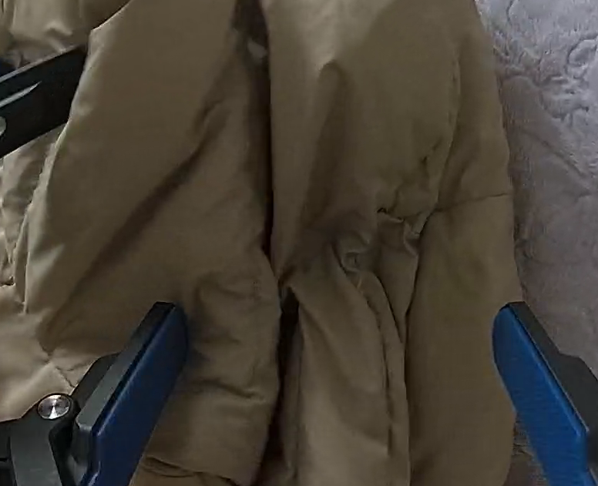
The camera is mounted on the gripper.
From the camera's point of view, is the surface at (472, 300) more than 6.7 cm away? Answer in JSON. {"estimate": true}
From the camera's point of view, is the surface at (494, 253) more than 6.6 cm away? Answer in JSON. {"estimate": true}
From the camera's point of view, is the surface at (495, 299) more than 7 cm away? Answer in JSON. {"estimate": true}
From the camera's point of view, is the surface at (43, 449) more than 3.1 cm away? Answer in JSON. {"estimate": true}
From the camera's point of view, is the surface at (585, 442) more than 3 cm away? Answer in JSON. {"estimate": true}
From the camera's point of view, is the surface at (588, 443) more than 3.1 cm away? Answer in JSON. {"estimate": true}
